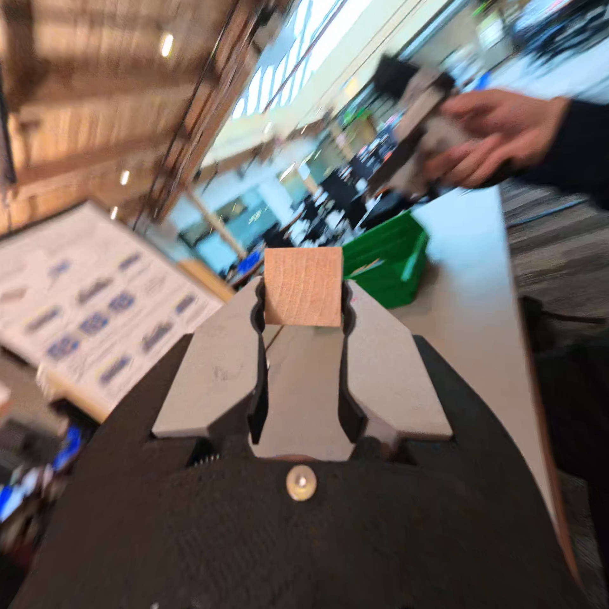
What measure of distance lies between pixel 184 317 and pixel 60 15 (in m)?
3.57

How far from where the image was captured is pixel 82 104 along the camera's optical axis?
2741mm

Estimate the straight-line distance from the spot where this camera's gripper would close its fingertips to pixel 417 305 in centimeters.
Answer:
35.9

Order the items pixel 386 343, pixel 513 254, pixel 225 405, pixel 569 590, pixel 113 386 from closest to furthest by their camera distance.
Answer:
1. pixel 569 590
2. pixel 225 405
3. pixel 386 343
4. pixel 113 386
5. pixel 513 254

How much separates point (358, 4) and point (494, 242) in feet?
22.11

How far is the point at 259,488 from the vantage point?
49 millimetres

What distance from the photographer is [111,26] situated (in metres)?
2.60

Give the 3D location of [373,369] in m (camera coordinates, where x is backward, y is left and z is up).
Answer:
(-0.079, -0.022, -0.020)

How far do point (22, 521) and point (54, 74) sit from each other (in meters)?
4.99

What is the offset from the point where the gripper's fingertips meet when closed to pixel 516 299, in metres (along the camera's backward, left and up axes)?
(-0.176, -0.273, -0.009)

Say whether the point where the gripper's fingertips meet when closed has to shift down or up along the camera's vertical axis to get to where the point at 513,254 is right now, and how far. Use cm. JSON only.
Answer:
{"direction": "up", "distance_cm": 28.4}

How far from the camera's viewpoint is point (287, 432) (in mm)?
416

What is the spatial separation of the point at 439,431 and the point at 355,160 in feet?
11.44

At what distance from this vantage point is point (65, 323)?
45.7cm

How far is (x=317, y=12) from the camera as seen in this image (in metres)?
4.38

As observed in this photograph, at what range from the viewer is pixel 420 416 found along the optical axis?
0.07m

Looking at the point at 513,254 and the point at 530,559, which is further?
the point at 513,254

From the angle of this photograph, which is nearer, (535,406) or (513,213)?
(535,406)

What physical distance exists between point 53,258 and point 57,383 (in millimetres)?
247

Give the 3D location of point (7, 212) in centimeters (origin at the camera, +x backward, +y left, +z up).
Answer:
(-304.8, 353.9, 109.9)

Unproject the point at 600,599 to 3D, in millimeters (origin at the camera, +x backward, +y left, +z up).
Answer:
(-550, -637, -635)

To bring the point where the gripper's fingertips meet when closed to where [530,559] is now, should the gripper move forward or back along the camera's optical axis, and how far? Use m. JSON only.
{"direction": "back", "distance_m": 0.109}

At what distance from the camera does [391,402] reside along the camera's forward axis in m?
0.07

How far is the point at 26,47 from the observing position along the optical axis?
2.25 metres

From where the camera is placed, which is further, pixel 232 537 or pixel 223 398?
pixel 223 398

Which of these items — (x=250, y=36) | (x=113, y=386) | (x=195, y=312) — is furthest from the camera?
(x=250, y=36)
